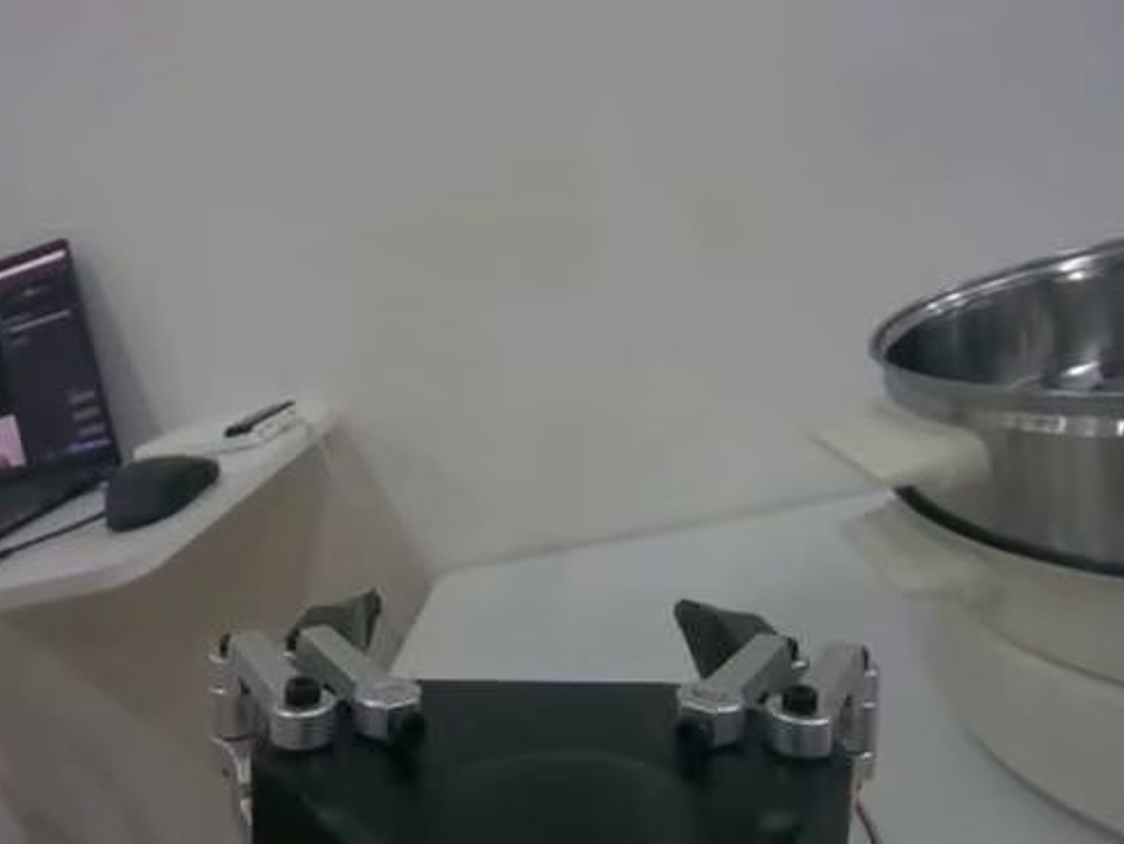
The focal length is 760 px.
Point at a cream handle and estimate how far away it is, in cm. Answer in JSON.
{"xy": [907, 450], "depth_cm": 33.3}
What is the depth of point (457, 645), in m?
0.681
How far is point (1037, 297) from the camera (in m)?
0.461
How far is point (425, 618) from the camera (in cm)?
74.5
